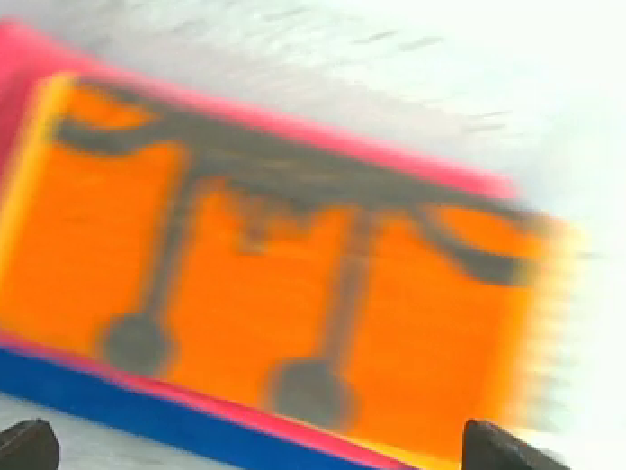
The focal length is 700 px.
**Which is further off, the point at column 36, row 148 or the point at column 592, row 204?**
The point at column 592, row 204 is the more distant one.

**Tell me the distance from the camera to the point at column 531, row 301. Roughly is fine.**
I'd say 0.33 meters.

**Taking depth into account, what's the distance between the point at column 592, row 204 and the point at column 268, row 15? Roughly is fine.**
Roughly 0.23 meters in a straight line.

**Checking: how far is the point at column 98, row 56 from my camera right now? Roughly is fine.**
It's 0.39 meters away.

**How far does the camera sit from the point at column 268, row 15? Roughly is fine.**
I'd estimate 0.35 meters.

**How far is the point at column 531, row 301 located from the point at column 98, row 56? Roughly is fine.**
About 0.26 meters, straight-line.

